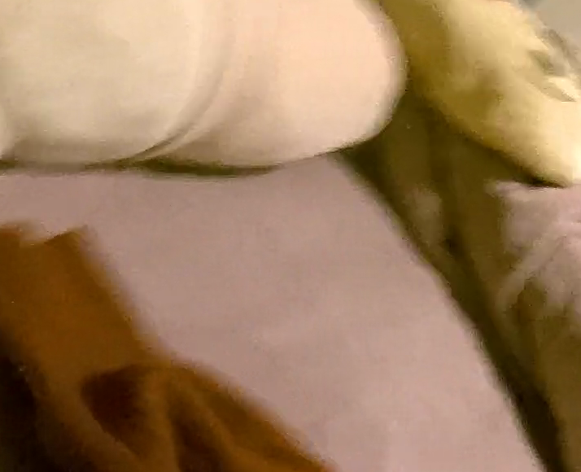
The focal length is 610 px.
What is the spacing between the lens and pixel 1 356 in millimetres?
180

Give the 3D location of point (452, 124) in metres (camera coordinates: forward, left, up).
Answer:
(0.559, -0.155, 0.109)

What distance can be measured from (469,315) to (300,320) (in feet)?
0.914

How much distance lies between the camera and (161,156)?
0.308 m

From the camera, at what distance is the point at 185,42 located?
0.804 feet

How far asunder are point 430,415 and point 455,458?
34 mm

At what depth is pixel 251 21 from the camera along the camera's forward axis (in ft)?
0.917

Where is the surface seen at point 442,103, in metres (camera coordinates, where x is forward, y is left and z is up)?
(0.550, -0.143, 0.125)

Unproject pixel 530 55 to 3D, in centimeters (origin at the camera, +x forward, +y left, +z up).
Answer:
(54.6, -23.8, 18.1)

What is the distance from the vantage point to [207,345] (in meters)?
0.261

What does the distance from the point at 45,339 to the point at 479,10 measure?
0.519 metres

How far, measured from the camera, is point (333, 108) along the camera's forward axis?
14.76 inches

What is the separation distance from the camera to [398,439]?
0.338m

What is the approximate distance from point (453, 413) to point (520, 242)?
0.628 ft

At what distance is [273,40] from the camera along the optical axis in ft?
0.976

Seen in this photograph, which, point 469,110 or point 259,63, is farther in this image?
point 469,110

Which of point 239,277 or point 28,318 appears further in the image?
point 239,277

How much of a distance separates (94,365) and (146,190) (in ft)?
0.464

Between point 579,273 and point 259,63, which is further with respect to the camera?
point 579,273

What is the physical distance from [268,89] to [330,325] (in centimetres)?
14.1

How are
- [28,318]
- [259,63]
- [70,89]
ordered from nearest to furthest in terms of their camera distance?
1. [28,318]
2. [70,89]
3. [259,63]

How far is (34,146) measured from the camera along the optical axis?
0.747ft

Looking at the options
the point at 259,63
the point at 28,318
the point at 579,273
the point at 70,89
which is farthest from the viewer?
the point at 579,273
